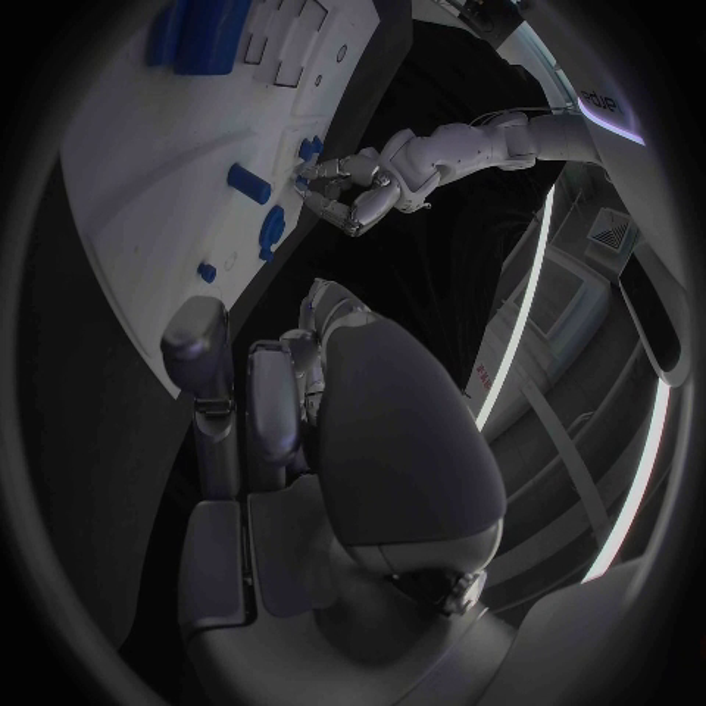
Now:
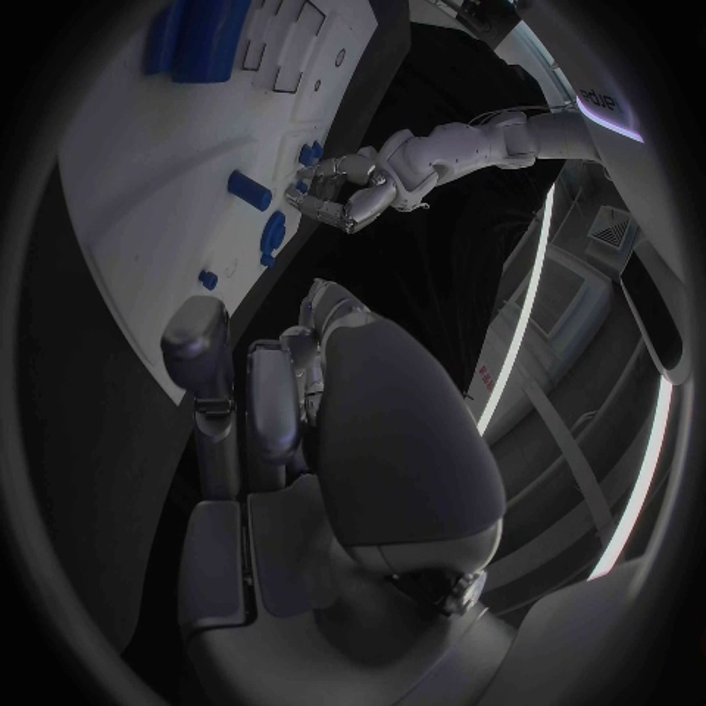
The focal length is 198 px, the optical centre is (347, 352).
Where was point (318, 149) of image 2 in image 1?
[318, 144]
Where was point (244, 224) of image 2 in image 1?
[244, 217]
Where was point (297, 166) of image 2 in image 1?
[297, 161]
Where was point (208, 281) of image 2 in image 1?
[206, 274]
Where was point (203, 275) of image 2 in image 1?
[202, 268]
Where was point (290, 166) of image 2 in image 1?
[290, 161]
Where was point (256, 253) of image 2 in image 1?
[255, 247]
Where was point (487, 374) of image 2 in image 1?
[485, 373]
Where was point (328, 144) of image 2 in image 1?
[328, 140]
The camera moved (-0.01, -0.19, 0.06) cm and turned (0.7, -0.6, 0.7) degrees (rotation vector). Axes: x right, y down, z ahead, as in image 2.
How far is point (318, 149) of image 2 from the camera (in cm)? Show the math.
Match in image 1: (318, 144)
Lens distortion: too large to triangulate
Depth by eye ≈ 24.4 cm
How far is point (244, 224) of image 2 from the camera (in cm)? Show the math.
Match in image 1: (244, 217)
Lens distortion: too large to triangulate
Depth by eye ≈ 18.8 cm
